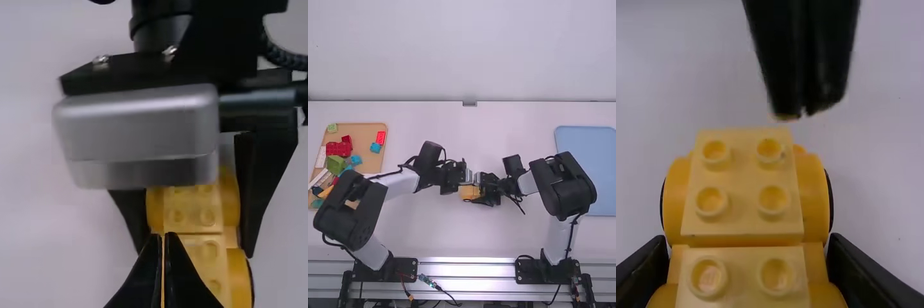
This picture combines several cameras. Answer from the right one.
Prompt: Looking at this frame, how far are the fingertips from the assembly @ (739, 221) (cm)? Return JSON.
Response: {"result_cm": 3}

